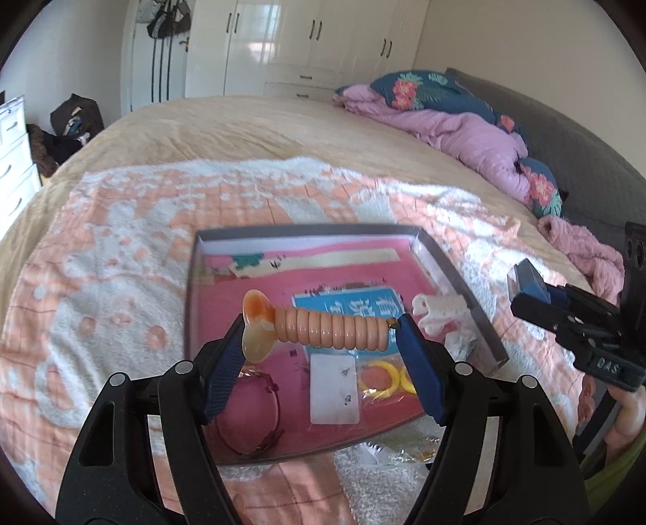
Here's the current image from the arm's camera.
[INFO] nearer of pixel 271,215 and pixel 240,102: pixel 271,215
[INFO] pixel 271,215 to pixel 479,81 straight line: 2151mm
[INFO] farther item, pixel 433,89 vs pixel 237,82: pixel 237,82
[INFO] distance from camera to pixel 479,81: 1329mm
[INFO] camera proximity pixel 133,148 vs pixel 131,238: pixel 131,238
